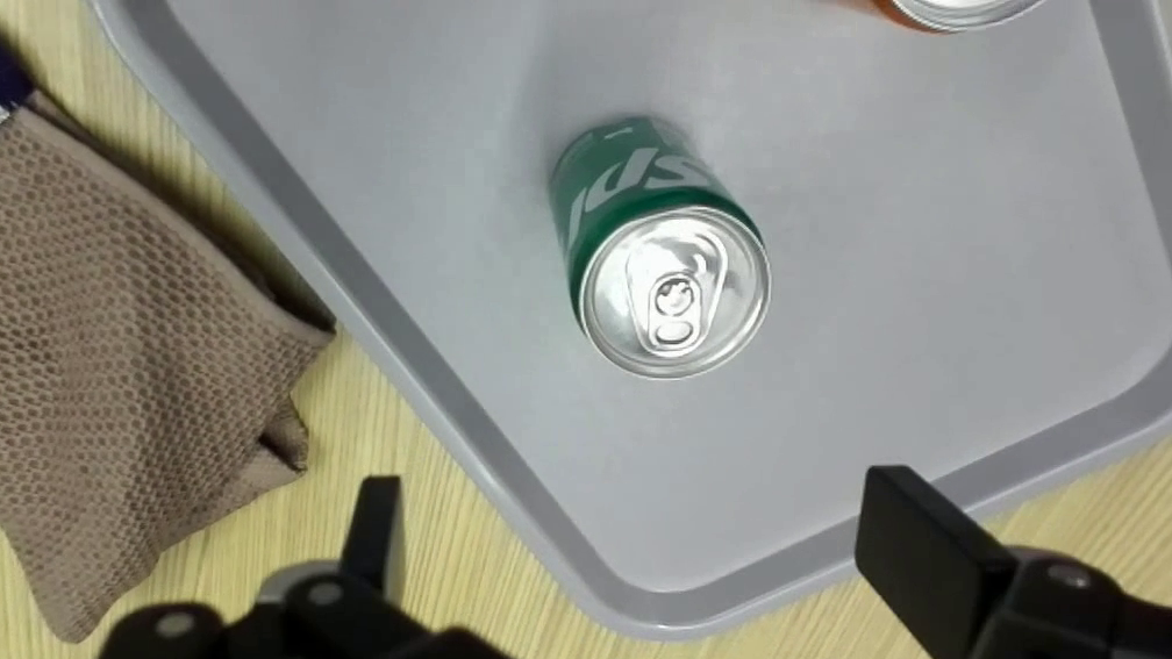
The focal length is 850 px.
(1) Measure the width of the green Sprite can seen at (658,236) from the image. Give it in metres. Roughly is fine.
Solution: 0.05
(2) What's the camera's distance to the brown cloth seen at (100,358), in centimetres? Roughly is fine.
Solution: 33
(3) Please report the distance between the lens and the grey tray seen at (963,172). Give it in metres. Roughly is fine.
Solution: 0.32
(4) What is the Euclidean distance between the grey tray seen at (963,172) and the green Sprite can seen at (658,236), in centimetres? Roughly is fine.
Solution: 17
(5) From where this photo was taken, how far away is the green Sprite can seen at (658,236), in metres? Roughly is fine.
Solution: 0.23
